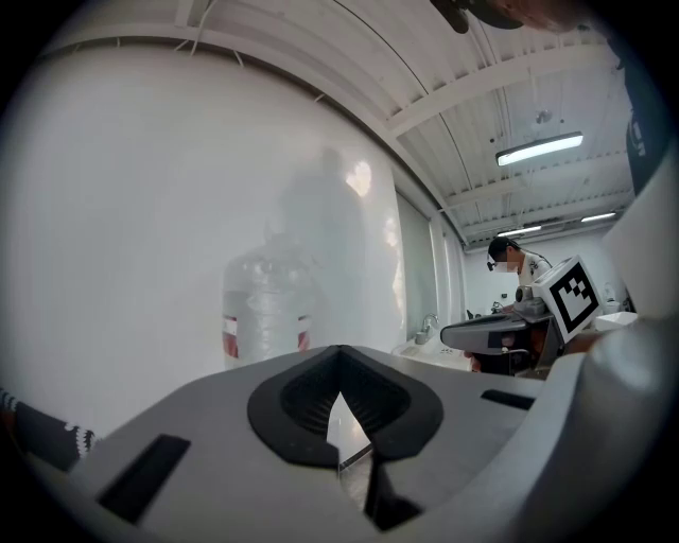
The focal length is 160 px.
Can you tell me which is farther away, the spot at pixel (472, 186) or the spot at pixel (373, 226)?
the spot at pixel (472, 186)
For this image, is the camera closer to the spot at pixel (344, 122) or not, when compared with the spot at pixel (232, 286)? True or false?
false
Which is more close to camera, the spot at pixel (220, 160) or the spot at pixel (434, 197)?
the spot at pixel (220, 160)
the depth at the spot at pixel (470, 298) in m?
roughly 4.191 meters
